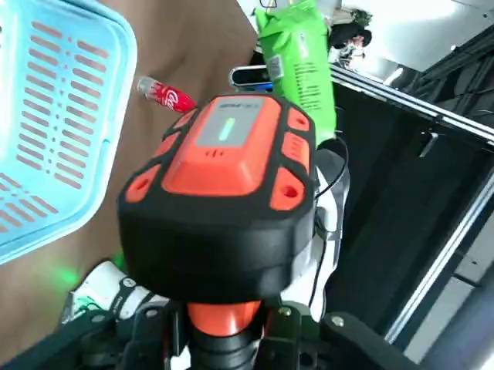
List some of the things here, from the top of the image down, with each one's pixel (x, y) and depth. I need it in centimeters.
- green plastic package: [292, 39]; 31.8 cm
- light blue plastic basket: [67, 68]; 43.1 cm
- red Coca-Cola bottle: [168, 96]; 73.0 cm

